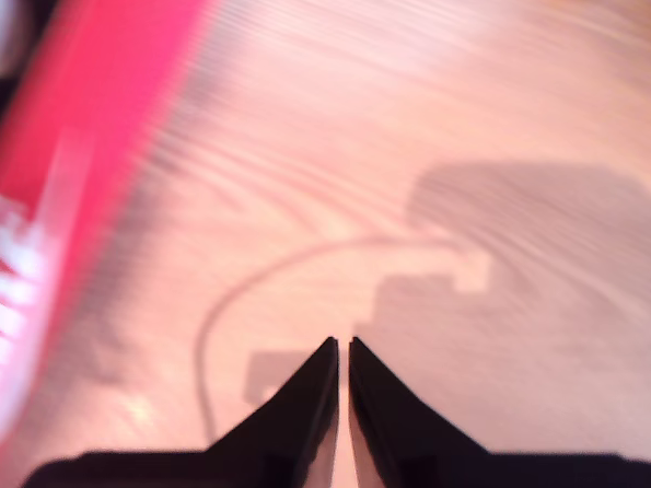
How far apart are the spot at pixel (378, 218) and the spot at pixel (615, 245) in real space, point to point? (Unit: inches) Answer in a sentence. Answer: They're about 4.2 inches apart.
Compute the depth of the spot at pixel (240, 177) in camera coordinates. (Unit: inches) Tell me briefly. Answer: 8.6 inches or so.
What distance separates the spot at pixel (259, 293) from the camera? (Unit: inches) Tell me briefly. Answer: Somewhere near 8.4 inches.
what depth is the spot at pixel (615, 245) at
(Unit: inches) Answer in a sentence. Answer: The camera is 8.6 inches from the spot at pixel (615, 245).
